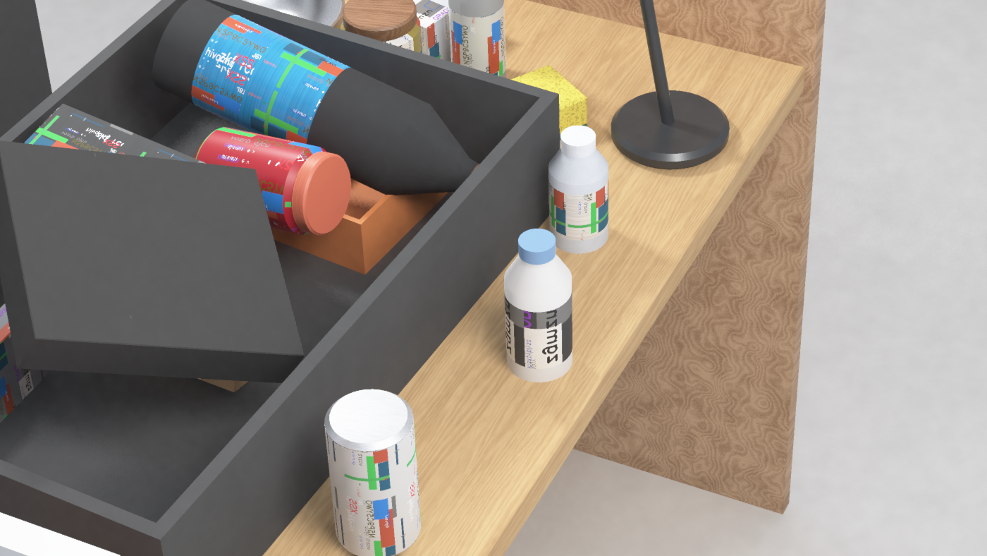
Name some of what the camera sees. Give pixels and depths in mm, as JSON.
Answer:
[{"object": "bottle", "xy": [307, 101], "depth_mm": 1999}]

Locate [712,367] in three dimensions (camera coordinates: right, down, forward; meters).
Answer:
(0.241, 0.099, 2.553)

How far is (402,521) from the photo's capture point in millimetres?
1751

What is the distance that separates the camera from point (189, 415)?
1897 mm

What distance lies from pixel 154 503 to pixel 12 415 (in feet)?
0.54

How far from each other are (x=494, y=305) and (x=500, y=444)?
17.1 cm

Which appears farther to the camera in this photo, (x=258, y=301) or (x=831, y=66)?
(x=831, y=66)

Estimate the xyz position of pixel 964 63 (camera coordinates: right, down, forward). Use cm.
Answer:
(67.1, -30.6, 331.3)

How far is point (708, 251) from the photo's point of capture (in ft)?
8.05

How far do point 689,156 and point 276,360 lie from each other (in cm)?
49.6

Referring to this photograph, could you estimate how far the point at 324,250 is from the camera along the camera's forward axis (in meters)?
2.04

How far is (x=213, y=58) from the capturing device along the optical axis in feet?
6.61

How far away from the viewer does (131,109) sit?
214.6 cm

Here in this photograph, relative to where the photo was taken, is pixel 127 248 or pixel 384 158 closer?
pixel 127 248

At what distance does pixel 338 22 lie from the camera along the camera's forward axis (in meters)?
2.26

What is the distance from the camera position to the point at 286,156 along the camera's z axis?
1.93m

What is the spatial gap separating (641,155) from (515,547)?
651 millimetres
